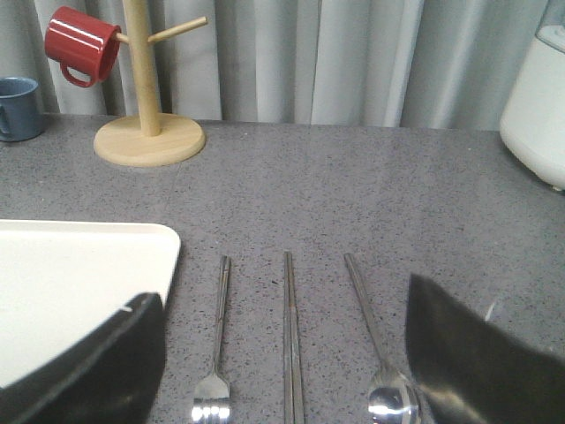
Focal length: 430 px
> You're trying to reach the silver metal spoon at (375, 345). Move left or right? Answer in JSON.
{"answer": "right"}
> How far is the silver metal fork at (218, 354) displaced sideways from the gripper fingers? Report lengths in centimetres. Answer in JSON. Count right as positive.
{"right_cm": -5.2}
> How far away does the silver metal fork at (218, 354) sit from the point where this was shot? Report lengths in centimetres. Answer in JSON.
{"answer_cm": 33.7}
